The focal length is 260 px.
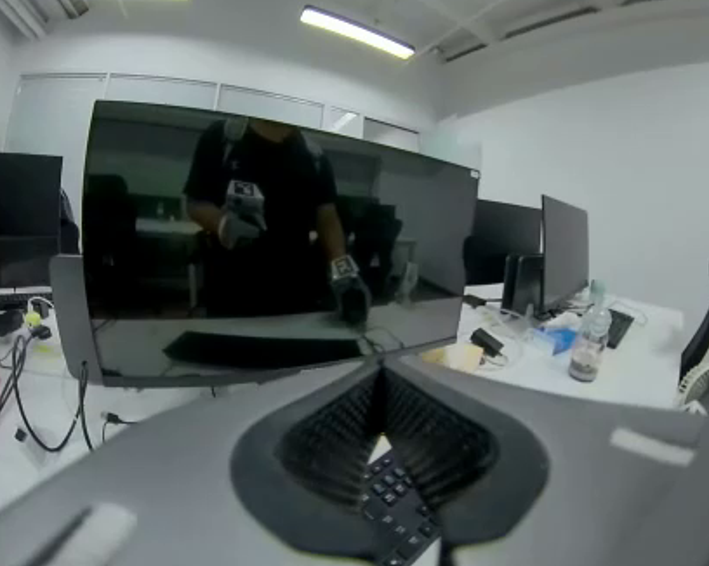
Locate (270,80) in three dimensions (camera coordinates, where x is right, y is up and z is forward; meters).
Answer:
(-0.919, 2.057, 2.149)

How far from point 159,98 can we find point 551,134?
3.83 metres

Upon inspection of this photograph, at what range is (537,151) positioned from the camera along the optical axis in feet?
6.54

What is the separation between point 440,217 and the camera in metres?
0.43

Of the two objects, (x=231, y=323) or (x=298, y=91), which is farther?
(x=298, y=91)

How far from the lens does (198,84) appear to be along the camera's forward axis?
190.4 cm

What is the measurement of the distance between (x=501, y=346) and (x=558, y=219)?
18.78 inches

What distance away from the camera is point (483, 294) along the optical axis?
1.16 m

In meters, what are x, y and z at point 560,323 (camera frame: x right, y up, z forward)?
(0.612, -0.146, 0.665)

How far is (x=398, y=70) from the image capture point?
2.65 meters

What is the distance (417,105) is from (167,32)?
3.09 meters

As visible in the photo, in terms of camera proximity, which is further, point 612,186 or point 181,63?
point 181,63

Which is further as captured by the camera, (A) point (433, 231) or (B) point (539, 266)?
(B) point (539, 266)

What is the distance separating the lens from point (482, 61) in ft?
7.68

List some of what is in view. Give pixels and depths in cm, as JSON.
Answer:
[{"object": "curved monitor", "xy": [282, 245], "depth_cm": 33.3}]

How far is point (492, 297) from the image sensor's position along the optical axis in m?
1.11

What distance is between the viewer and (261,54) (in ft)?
6.59

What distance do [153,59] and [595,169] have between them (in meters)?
4.22
